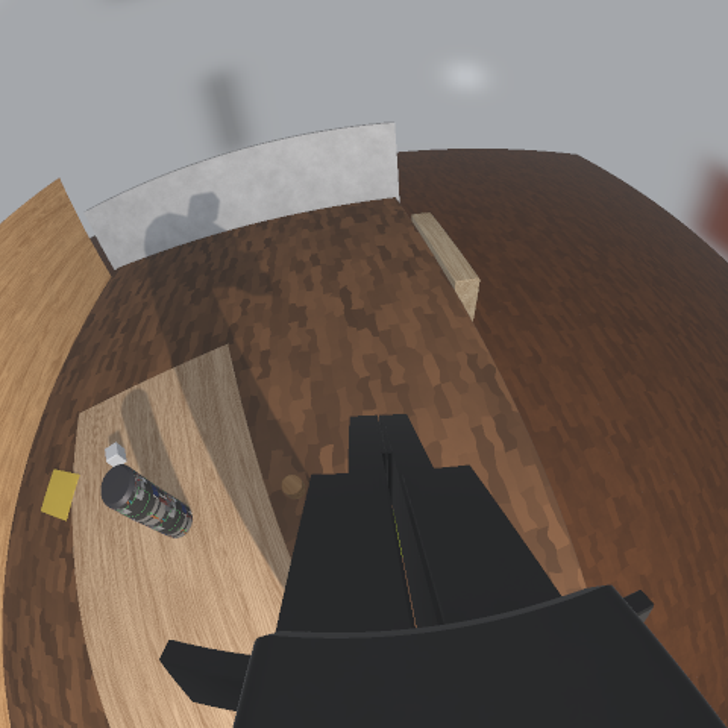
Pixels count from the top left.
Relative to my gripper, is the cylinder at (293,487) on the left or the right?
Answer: Left, as far as I can tell.
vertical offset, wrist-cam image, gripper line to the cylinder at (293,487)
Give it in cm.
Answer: Nudge it 14.9 cm down.
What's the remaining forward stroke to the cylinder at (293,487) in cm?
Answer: Still 20.4 cm.
